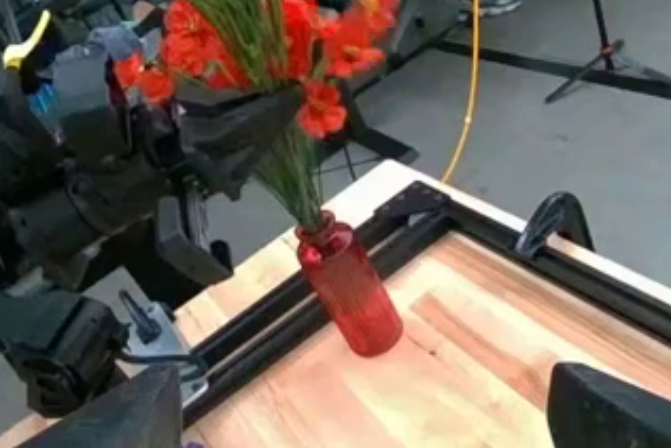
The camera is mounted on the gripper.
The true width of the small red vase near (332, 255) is 5.0 cm.
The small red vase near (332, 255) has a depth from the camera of 53.1 cm.
